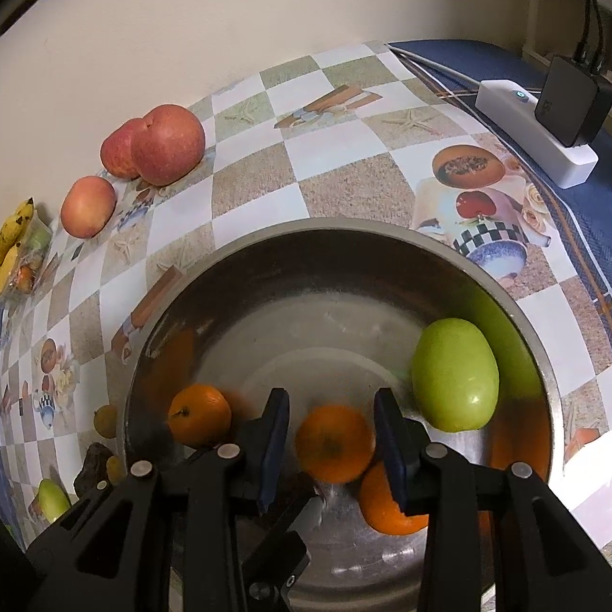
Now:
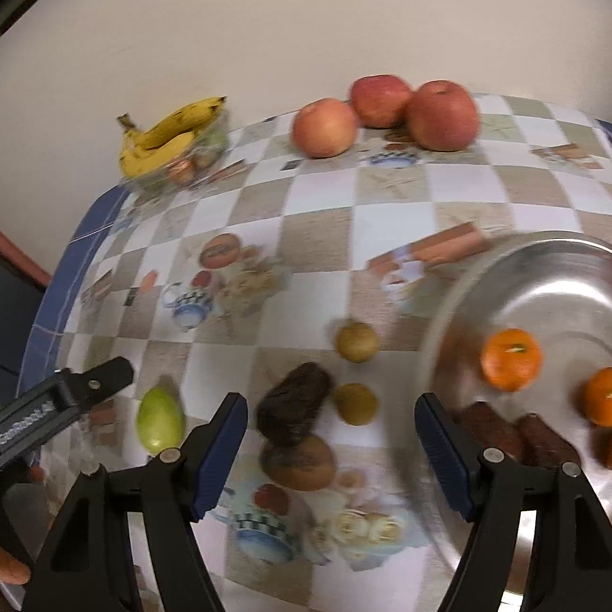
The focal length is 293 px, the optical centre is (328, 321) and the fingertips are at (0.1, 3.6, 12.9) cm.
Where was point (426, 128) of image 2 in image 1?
[144, 172]
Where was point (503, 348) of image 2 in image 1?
[173, 414]
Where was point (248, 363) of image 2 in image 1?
[77, 446]
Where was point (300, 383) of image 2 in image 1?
[86, 462]
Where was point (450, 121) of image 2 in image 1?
[158, 154]
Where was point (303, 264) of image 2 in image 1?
[83, 355]
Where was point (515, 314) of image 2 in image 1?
[217, 358]
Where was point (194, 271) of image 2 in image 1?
[41, 377]
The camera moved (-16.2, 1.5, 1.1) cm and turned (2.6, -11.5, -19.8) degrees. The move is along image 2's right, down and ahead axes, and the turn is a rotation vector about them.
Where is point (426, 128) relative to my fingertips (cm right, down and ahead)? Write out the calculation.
Same point in image 1: (144, 172)
Lens distortion: too large to triangulate
Depth: about 22.1 cm
Right of the camera: about 9.2 cm
Down from the camera: about -18.3 cm
Offset = (right, down, depth) - fingertips = (9.2, -18.3, 22.1) - (0.1, 3.6, 12.9) = (9.1, -21.9, 9.2) cm
Between the fingers? no
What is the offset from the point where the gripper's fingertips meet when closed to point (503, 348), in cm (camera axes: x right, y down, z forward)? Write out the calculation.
Same point in image 1: (173, 414)
Lens distortion: too large to triangulate
Depth: about 13.8 cm
Right of the camera: about 9.5 cm
Down from the camera: about 1.4 cm
Offset = (right, down, depth) - fingertips = (9.5, 1.4, 13.8) - (0.1, 3.6, 12.9) = (9.4, -2.2, 0.9) cm
Between the fingers? no
